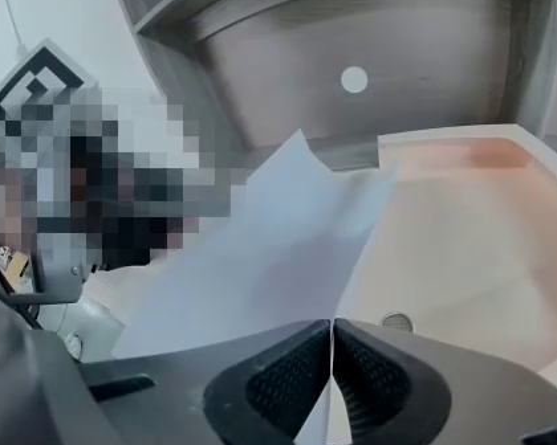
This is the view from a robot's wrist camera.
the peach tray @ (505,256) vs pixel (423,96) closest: peach tray @ (505,256)
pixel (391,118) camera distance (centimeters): 33
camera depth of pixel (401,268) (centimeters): 16
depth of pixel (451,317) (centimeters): 11
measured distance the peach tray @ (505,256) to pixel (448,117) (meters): 0.31
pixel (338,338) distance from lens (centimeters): 9
